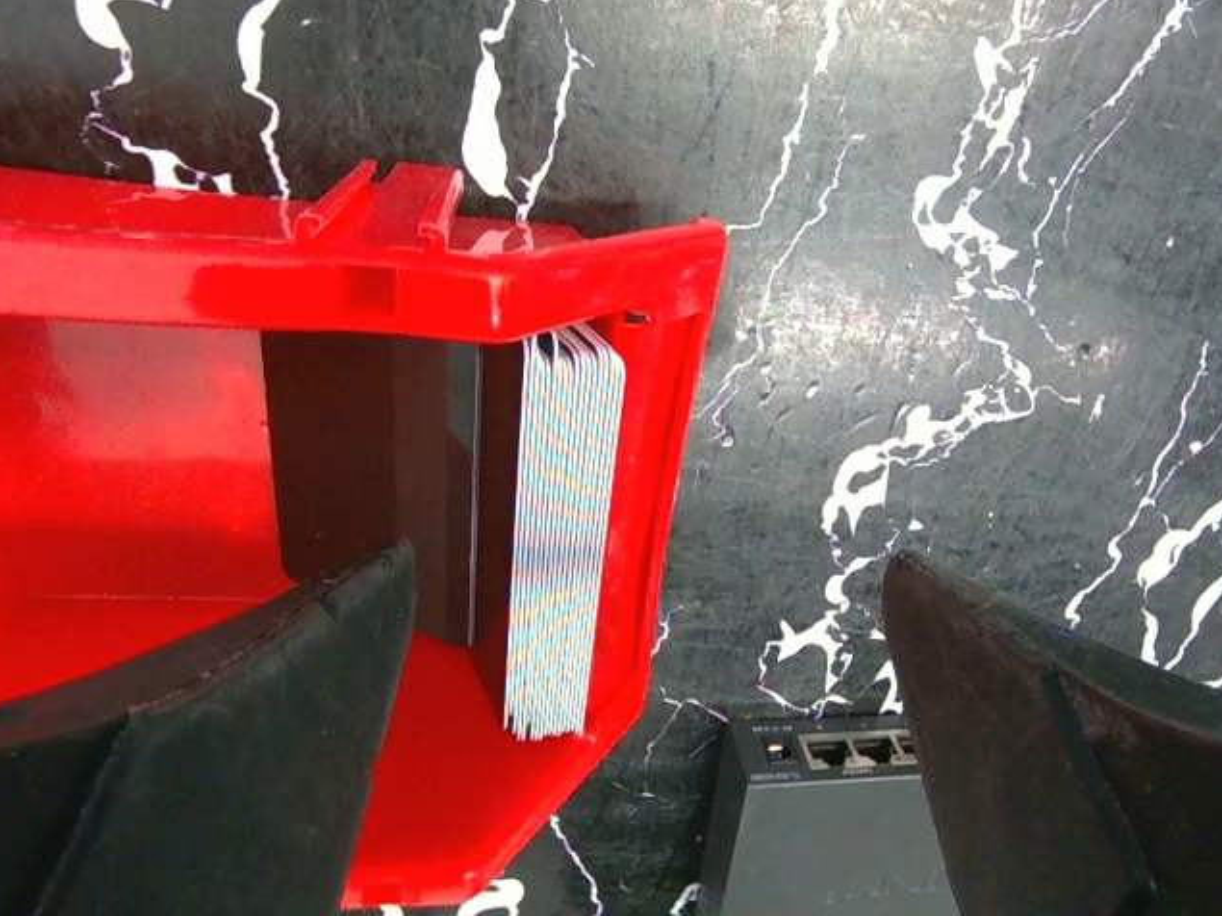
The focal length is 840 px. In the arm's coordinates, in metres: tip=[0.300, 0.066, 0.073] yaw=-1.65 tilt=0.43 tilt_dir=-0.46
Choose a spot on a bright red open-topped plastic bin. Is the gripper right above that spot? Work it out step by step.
Bright red open-topped plastic bin: at (70, 299)
Spot straight below the gripper: (638, 536)
Gap right in the picture ≈ -0.070 m
Gap up in the picture ≈ 0.058 m
Picture right, in the arm's axes = (cos(yaw), sin(yaw)) = (cos(-1.65), sin(-1.65)) = (-0.079, -0.997)
Picture up, in the arm's axes = (-sin(yaw), cos(yaw)) = (0.997, -0.079)
Move = gap right × picture right + gap up × picture up = -0.070 × (-0.079, -0.997) + 0.058 × (0.997, -0.079) = (0.063, 0.065) m
Goal = tip + move = (0.300, 0.066) + (0.063, 0.065) = (0.363, 0.131) m
Distance to move = √(0.063² + 0.065²) = 0.091 m
Lined up (within 0.02 m)? 0.091 ≥ 0.02, so no
